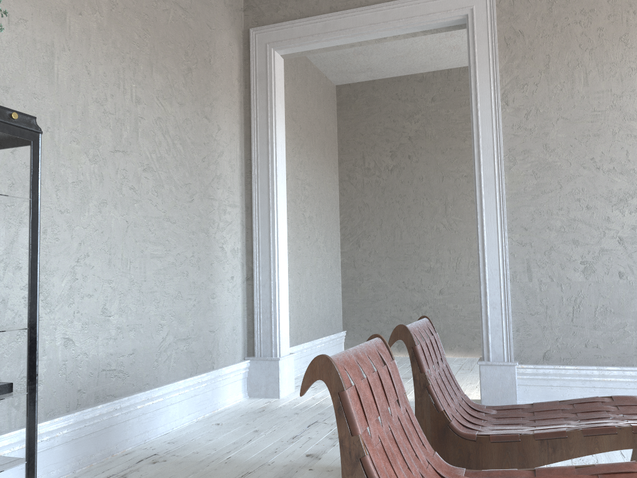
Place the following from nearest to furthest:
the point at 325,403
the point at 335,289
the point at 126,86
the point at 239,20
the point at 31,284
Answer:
the point at 31,284 → the point at 126,86 → the point at 325,403 → the point at 239,20 → the point at 335,289

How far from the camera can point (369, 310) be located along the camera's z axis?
6.51 m

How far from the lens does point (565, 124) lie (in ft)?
12.2

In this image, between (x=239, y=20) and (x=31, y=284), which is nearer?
(x=31, y=284)

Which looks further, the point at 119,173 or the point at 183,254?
the point at 183,254

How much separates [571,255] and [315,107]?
344 cm

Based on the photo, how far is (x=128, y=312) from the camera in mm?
3104

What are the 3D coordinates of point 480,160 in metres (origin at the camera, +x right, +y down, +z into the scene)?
(0.97, -0.55, 3.87)

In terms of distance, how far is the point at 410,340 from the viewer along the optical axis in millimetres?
2092

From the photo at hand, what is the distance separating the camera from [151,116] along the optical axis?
3.39m

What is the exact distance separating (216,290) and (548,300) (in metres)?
2.31

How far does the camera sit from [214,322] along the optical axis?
394 cm

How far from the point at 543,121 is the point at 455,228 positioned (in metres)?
2.56

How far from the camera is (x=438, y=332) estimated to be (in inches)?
246

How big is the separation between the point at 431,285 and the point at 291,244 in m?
1.87

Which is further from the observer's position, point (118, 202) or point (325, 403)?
point (325, 403)

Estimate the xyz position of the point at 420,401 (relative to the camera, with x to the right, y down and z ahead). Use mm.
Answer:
(292, 608, 2067)

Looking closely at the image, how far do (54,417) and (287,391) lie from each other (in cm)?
203

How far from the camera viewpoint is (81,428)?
2705 mm

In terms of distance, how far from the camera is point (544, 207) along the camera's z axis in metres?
3.74

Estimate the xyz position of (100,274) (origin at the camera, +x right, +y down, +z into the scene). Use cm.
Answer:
(-128, 19, 291)

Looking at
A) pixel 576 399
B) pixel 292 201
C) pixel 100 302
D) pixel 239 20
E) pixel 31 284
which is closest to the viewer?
pixel 31 284

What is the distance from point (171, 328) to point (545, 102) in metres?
2.91
